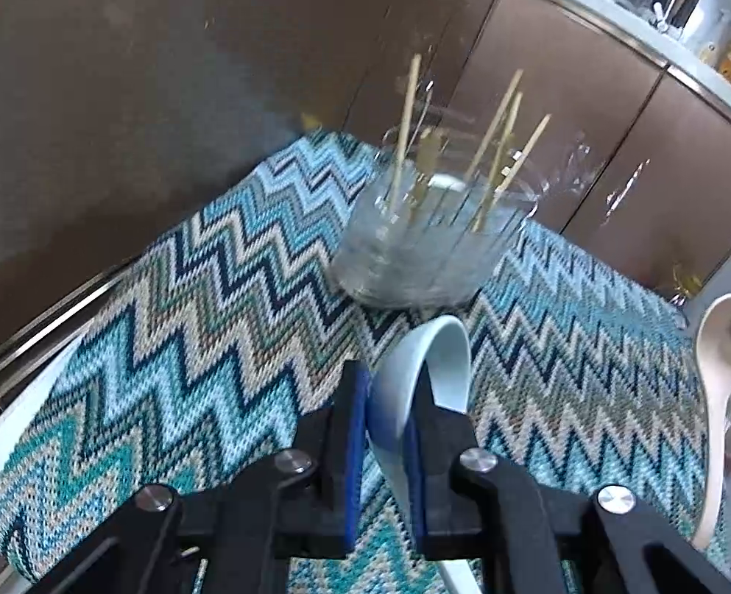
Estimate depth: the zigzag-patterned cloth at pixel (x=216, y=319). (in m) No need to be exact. 0.32m
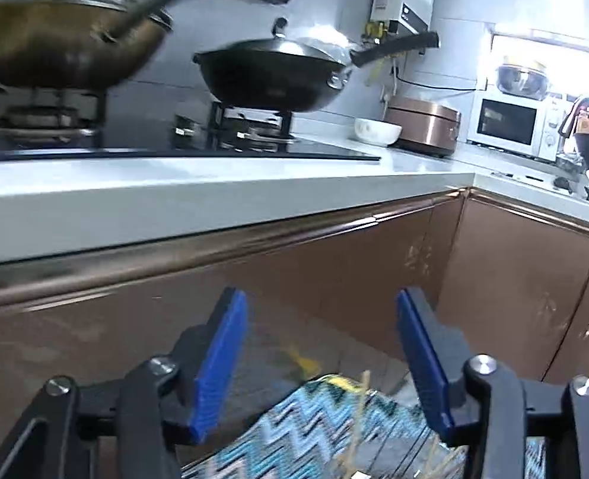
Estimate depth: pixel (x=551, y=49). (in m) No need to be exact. 1.17m
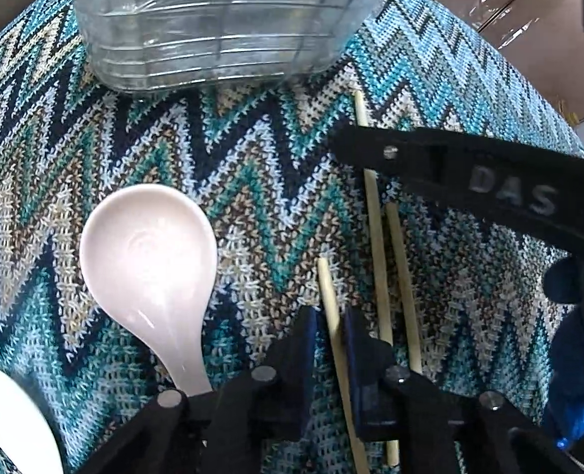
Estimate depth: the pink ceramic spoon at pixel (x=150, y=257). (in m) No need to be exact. 0.10m
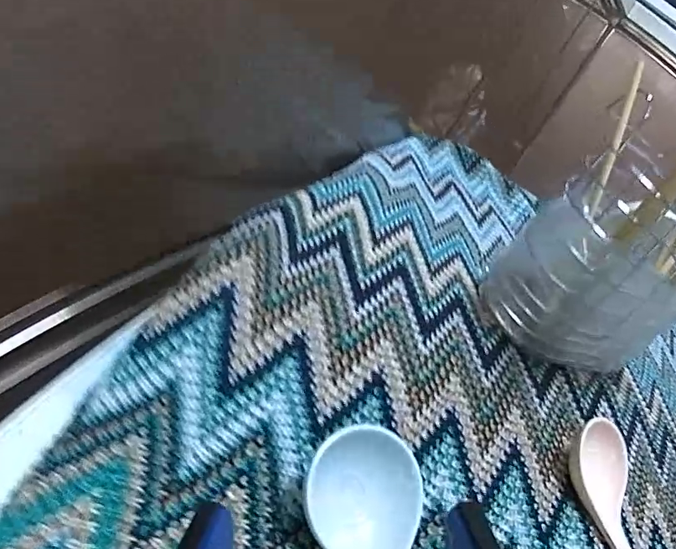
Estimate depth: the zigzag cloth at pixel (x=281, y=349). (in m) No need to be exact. 0.22m
